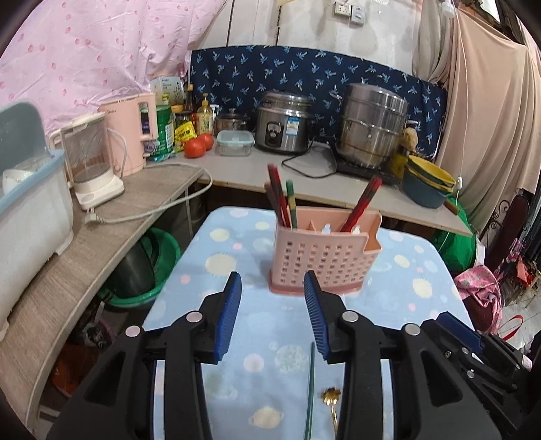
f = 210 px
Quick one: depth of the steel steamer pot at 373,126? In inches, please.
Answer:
25.3
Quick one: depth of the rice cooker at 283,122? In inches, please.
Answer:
30.6
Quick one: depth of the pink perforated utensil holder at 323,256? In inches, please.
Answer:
12.4
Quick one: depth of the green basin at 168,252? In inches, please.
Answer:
26.1
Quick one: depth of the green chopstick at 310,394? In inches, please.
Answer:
8.6
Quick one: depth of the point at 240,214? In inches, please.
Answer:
22.1
